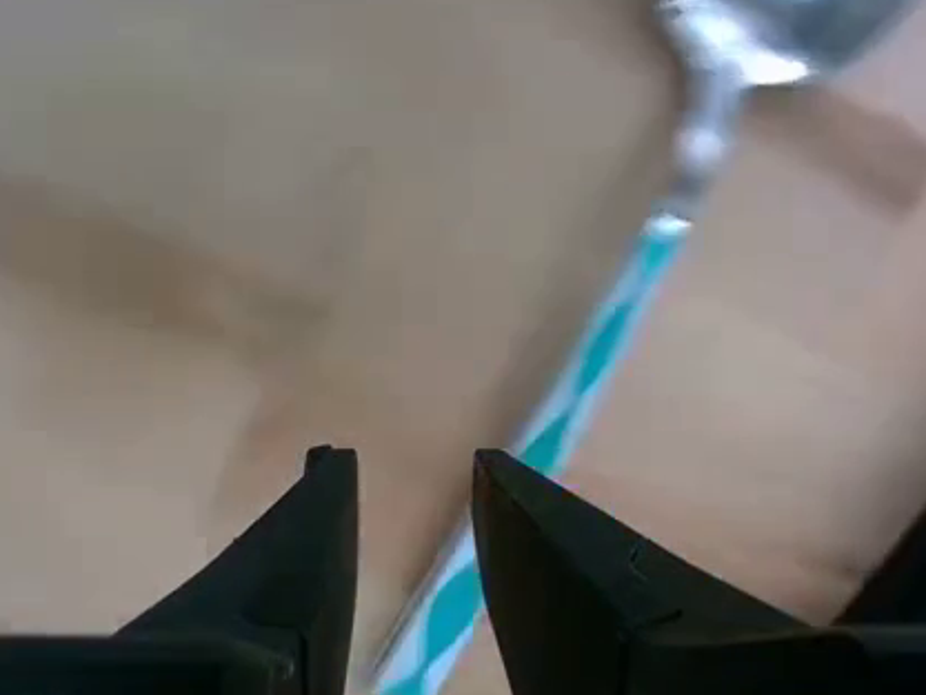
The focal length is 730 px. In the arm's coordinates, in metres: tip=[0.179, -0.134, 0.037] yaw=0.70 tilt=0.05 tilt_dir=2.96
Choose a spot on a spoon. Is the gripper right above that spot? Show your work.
Spoon: at (769, 25)
Where the gripper would land: (418, 383)
Error right in the picture ≈ 0.061 m
Error up in the picture ≈ 0.070 m
Picture right, in the arm's axes = (cos(yaw), sin(yaw)) = (cos(0.70), sin(0.70)) = (0.765, 0.644)
Picture up, in the arm's axes = (-sin(yaw), cos(yaw)) = (-0.644, 0.765)
Move = error right × picture right + error up × picture up = 0.061 × (0.765, 0.644) + 0.070 × (-0.644, 0.765) = (0.002, 0.093) m
New position = tip + move = (0.179, -0.134) + (0.002, 0.093) = (0.181, -0.041) m
Distance to move = √(0.002² + 0.093²) = 0.093 m
Lined up (within 0.02 m)? 0.093 ≥ 0.02, so no
